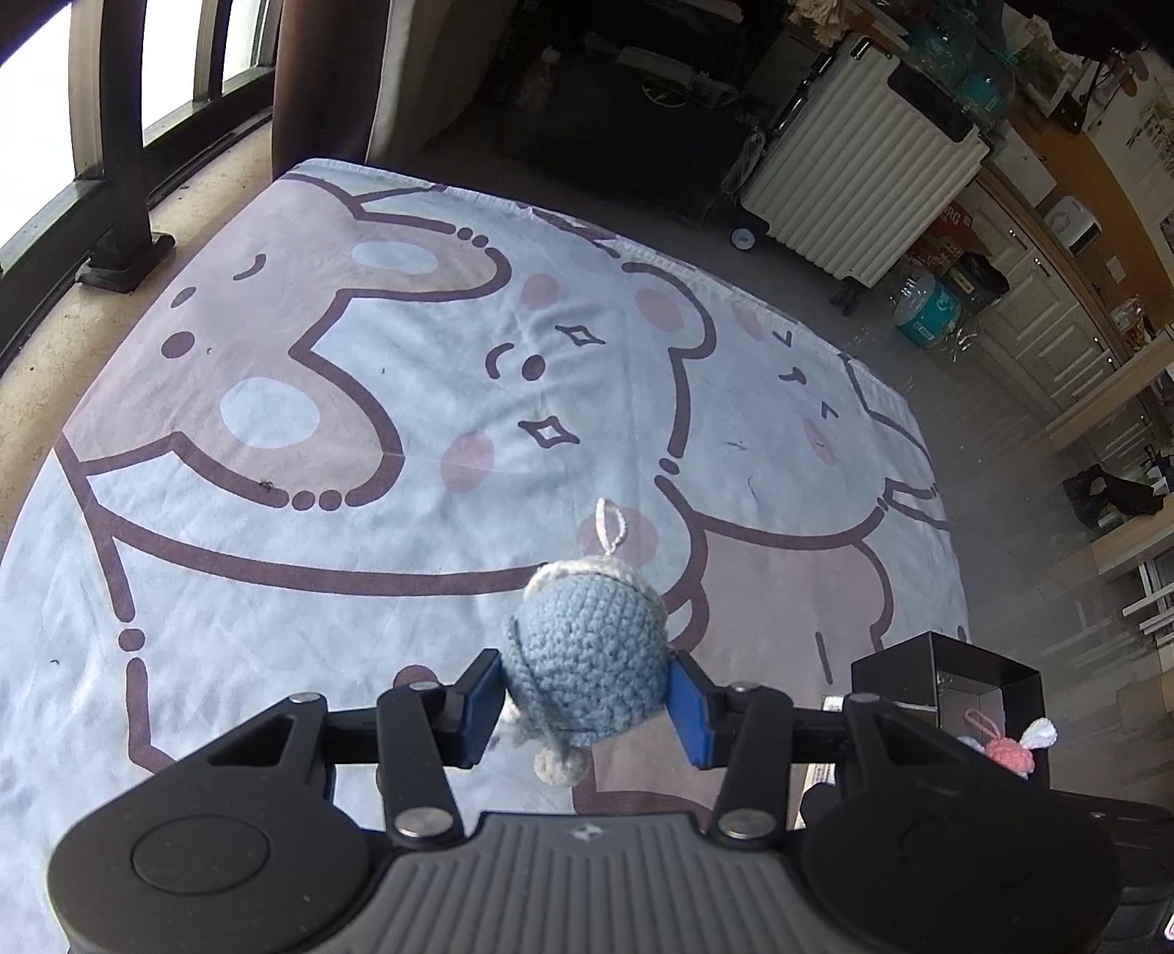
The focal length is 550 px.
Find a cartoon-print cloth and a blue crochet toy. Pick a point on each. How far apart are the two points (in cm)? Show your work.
Cartoon-print cloth: at (381, 405), depth ~ 29.2 cm
Blue crochet toy: at (585, 654), depth ~ 13.2 cm
Gap across the image ~ 15.6 cm
Depth gap = 29.2 - 13.2 = 16.0 cm
Straight-line distance = sqrt(gap across the image**2 + depth gap**2) = sqrt(15.6**2 + 16.0**2) = 22.3 cm
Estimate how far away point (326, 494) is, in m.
0.257
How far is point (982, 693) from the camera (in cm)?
37.6
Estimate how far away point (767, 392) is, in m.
0.439
